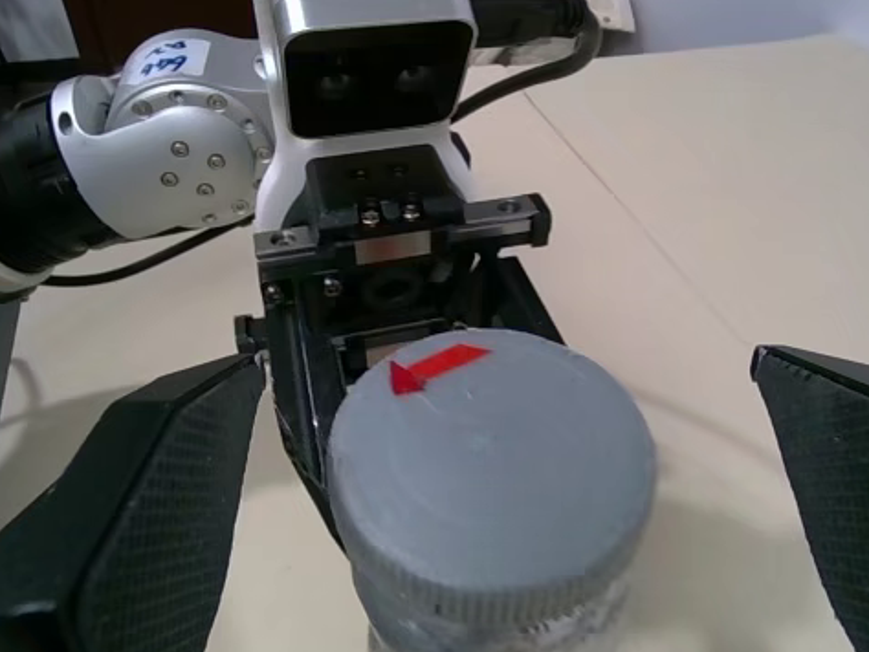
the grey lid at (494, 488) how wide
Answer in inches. 1.7 inches
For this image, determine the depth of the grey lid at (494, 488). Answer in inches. 3.7 inches
